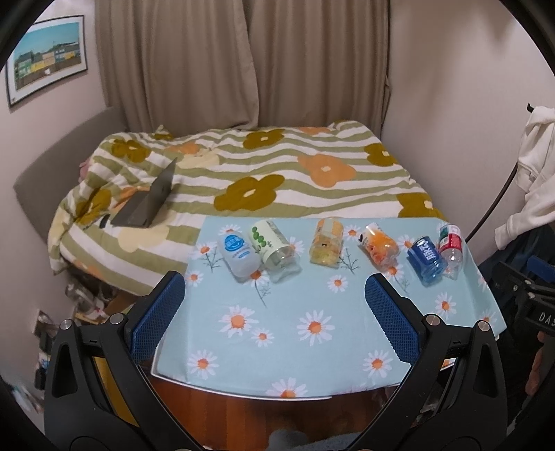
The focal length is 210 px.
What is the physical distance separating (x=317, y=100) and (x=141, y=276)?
5.039 ft

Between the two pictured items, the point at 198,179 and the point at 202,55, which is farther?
the point at 202,55

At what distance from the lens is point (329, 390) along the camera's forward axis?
23.1 centimetres

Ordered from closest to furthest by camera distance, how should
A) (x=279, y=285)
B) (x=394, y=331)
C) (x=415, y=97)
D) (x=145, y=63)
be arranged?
(x=394, y=331) → (x=279, y=285) → (x=415, y=97) → (x=145, y=63)

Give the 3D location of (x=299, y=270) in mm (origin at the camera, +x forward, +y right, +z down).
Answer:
(408, 47, 114)

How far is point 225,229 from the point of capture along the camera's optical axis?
49.5 centimetres

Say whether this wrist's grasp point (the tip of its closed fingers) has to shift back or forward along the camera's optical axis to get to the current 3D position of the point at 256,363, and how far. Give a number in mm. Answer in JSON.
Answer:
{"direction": "forward", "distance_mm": 143}

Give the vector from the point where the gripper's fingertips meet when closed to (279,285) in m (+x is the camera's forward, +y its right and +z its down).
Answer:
(0.254, 0.008, 0.101)

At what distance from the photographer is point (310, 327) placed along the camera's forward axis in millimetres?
319

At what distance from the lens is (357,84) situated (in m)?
1.332

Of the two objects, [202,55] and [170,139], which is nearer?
[202,55]

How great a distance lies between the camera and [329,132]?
4.555ft

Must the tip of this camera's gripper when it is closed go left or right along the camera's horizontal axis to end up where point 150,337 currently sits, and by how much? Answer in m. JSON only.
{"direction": "left", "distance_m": 0.052}

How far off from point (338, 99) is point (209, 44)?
3.396 feet

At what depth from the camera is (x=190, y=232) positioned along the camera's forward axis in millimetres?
736

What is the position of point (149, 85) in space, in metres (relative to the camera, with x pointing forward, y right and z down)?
(1.203, -0.961, -0.970)

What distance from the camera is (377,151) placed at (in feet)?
3.623

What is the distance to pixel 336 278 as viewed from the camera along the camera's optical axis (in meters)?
0.390

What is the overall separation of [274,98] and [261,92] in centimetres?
11.9

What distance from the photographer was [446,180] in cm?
81.2

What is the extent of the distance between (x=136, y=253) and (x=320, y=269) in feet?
2.251

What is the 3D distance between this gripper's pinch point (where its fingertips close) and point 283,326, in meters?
0.249

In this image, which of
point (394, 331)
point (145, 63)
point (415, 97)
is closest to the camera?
point (394, 331)

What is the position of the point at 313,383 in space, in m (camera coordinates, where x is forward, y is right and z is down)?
(0.243, 0.057, 0.260)

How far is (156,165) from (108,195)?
0.314 m

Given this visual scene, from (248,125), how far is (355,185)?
87.6 cm

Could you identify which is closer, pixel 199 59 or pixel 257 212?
pixel 257 212
